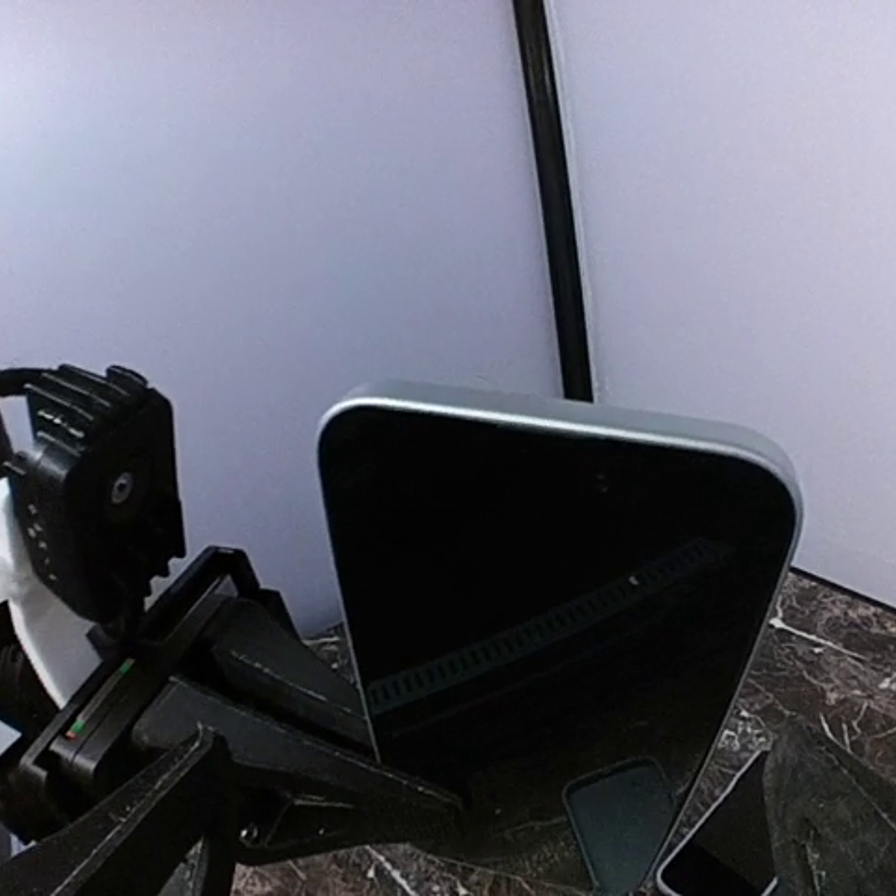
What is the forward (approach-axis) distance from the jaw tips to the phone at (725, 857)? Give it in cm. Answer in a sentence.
For the fingertips to be even with the phone at (725, 857), the arm must advance 14.5 centimetres.
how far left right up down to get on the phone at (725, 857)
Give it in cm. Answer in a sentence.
Along its own axes, the gripper should go toward the phone at (725, 857) by 15.4 centimetres right and 32.4 centimetres down.
